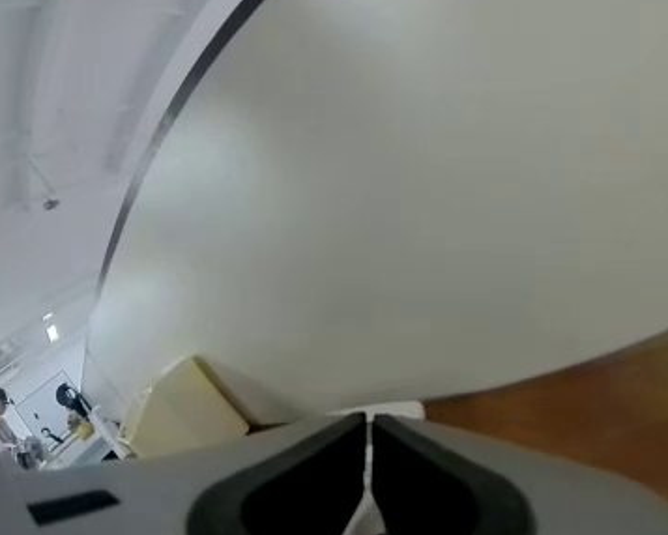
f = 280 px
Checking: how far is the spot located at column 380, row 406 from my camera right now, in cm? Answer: About 18.5 cm.
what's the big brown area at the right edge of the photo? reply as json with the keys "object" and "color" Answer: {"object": "flat surface, maybe a floor or tabletop", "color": "brown"}
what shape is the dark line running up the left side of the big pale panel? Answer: a long curved arc
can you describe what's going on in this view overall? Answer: the camera is looking past a dark gripper at a large, plain whitish surface that fills most of the frame. there's a pale yellow angular object near the lower left, with a cluttered bit of room behind it and a white ceiling above. a brown surface shows at the lower right, and the gripper doesn't look like it's holding anything obvious.
